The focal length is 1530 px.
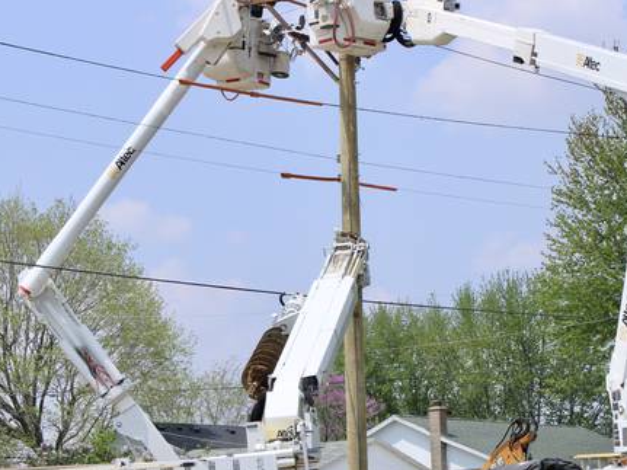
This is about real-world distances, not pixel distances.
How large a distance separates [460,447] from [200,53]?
36.7 metres

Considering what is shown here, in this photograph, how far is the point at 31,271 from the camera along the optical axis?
67.0 ft

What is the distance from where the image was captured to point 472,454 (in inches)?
2180

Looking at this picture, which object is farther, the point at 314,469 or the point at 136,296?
the point at 136,296

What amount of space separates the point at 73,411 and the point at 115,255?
5540 mm

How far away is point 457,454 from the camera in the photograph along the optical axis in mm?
55930

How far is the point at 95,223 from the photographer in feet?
173

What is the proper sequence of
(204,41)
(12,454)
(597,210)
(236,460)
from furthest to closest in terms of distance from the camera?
(12,454) > (597,210) > (204,41) > (236,460)

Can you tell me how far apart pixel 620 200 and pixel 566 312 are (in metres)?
3.54

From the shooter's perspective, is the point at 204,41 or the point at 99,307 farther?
the point at 99,307

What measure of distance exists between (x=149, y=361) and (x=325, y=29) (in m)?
32.6

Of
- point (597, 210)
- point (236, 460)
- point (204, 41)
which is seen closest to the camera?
point (236, 460)

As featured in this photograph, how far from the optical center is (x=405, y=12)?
21.0 metres

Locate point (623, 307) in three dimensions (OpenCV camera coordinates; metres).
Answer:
(3.87, 0.91, 19.07)

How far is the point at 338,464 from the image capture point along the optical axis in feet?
190

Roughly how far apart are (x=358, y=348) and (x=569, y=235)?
63.6 ft

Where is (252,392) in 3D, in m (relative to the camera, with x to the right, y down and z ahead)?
(-0.79, 2.03, 19.68)

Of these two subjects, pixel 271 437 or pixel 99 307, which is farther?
pixel 99 307

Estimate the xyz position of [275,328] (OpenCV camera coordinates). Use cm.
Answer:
(-49, 121, 1989)

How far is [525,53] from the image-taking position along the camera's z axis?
2033cm

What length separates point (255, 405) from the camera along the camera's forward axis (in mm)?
19419

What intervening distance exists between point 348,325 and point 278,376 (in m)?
2.12

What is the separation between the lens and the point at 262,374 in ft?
64.3
